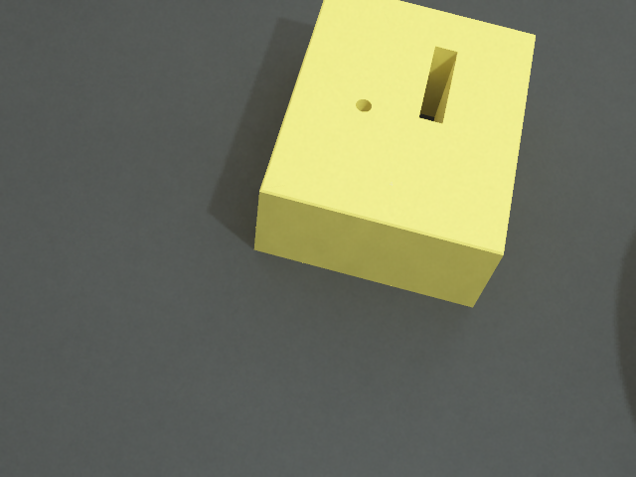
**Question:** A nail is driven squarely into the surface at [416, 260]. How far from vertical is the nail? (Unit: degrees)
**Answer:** 90

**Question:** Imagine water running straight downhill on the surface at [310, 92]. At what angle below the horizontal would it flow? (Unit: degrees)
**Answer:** 0

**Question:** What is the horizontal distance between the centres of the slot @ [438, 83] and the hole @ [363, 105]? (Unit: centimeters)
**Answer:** 2

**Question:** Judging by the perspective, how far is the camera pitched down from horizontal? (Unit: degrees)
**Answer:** 59

